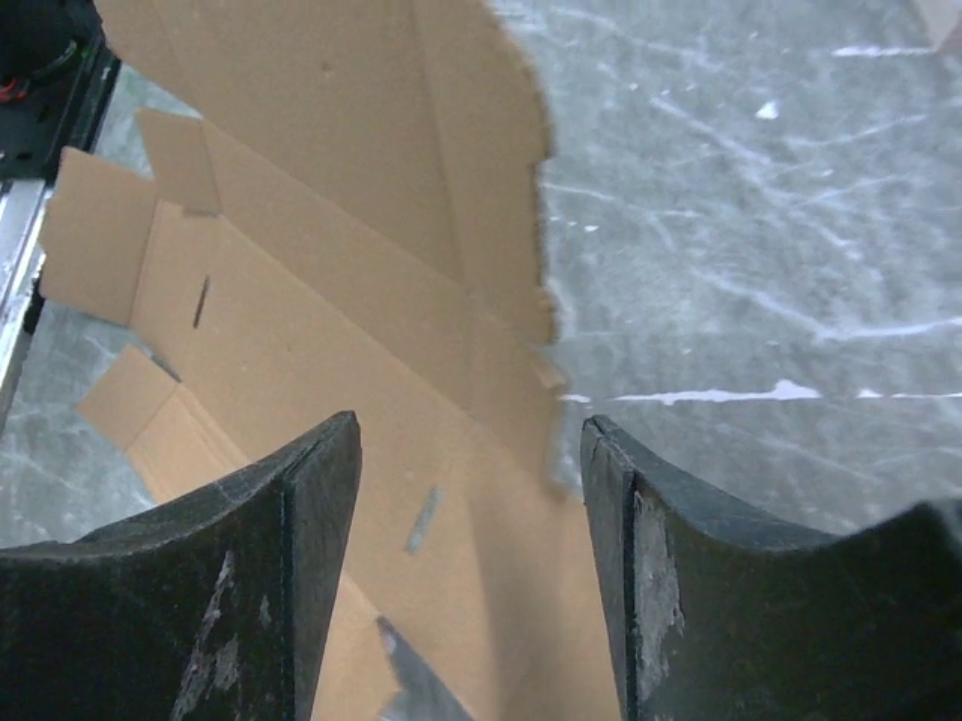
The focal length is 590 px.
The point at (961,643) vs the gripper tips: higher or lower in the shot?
lower
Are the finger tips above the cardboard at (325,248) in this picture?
no
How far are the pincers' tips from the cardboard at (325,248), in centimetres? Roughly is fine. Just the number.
11
